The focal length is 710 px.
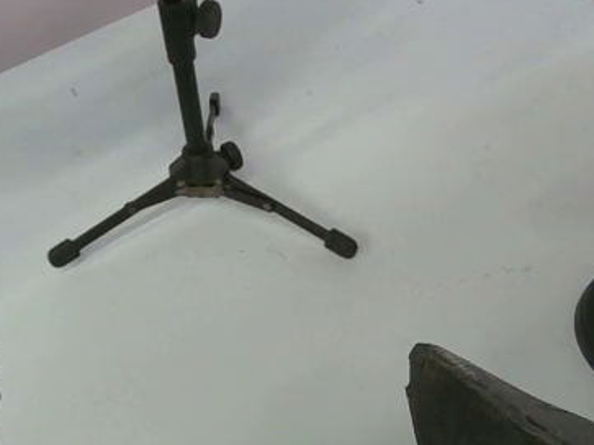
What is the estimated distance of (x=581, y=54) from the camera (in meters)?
0.625

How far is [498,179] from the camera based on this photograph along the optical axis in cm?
52.9

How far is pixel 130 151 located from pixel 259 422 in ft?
0.909

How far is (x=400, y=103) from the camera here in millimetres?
598

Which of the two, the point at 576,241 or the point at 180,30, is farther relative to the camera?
the point at 576,241

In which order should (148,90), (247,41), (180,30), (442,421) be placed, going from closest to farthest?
(442,421) < (180,30) < (148,90) < (247,41)

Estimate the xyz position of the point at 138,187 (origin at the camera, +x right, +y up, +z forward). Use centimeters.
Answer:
(-12.6, 2.8, 55.1)

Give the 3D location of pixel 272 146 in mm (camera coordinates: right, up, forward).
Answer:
(-21, 60, 572)

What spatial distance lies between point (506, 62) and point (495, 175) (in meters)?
0.140

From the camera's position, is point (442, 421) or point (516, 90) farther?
point (516, 90)

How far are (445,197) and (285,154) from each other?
12.8 cm

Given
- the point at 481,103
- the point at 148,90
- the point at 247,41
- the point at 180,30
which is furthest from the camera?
the point at 247,41

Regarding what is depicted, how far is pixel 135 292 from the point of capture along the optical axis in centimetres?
47.6

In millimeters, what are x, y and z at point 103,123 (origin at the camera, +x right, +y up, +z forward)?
(-170, 87, 611)

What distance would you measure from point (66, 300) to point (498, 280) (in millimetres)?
288

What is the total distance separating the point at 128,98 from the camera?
63.3 centimetres

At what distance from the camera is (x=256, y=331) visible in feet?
1.471

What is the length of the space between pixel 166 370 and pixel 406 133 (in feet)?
0.892

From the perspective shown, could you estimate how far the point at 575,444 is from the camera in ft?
0.312

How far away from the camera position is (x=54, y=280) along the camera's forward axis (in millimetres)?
488

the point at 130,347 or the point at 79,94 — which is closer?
the point at 130,347

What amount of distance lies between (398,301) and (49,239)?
10.25 inches

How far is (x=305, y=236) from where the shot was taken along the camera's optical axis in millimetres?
503
